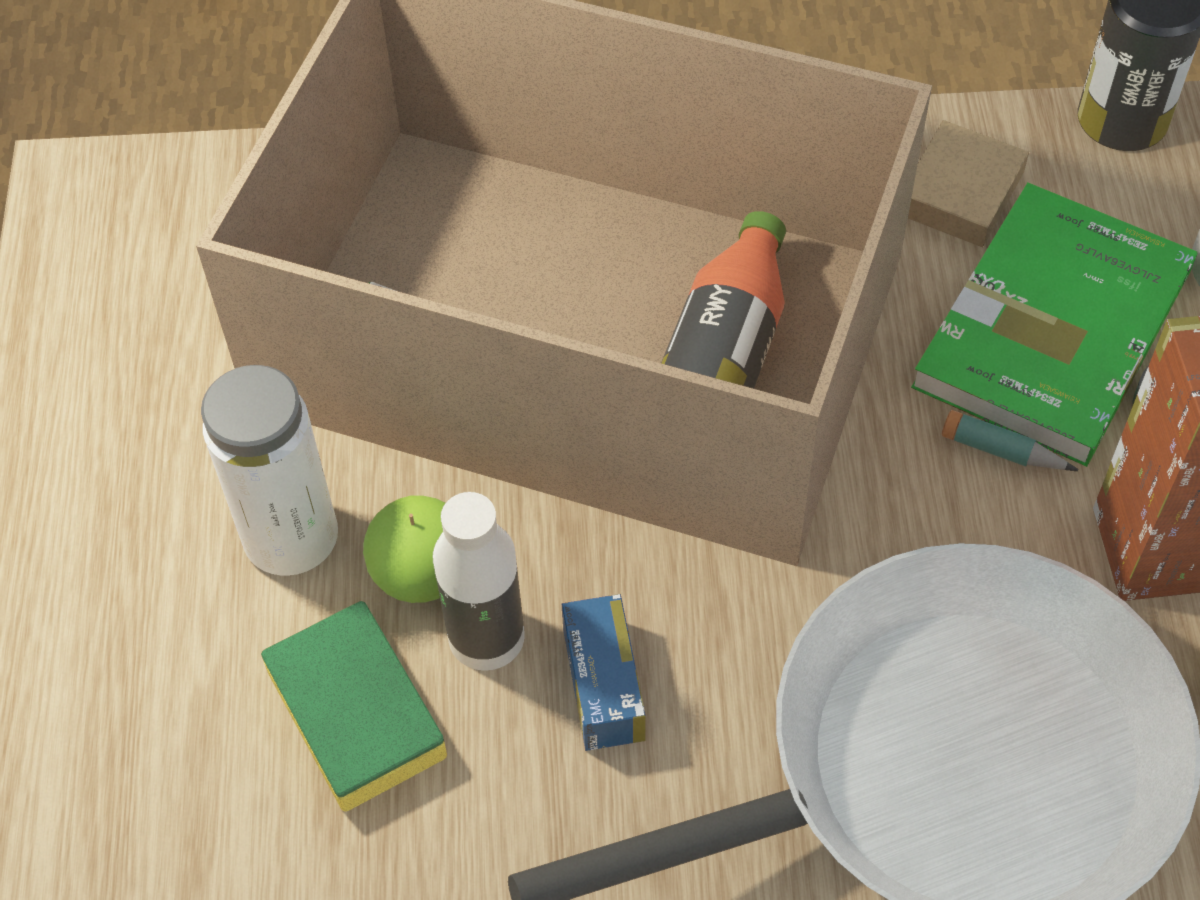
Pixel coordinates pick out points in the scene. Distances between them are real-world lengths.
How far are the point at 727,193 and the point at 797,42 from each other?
1306 millimetres

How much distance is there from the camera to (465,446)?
3.969ft

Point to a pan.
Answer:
(959,741)

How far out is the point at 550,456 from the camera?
1.18 m

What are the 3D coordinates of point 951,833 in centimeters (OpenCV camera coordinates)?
(20.2, 22.0, 109.2)

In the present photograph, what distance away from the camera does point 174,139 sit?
1.39m

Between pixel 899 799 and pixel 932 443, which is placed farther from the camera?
pixel 932 443

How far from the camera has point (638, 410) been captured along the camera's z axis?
1.11 meters

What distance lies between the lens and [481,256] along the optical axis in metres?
1.33

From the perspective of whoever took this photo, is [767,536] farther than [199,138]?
No

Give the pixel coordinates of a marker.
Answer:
(1001, 442)

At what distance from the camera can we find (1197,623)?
45.92 inches

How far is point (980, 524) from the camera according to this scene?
1.21 m

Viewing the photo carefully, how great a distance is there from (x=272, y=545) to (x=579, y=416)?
204mm

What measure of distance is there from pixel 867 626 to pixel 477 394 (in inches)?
10.82

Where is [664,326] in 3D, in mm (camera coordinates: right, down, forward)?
(44, -84, 1291)

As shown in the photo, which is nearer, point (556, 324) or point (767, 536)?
point (767, 536)

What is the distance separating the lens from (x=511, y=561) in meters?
1.08

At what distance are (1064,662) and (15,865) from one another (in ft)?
2.07
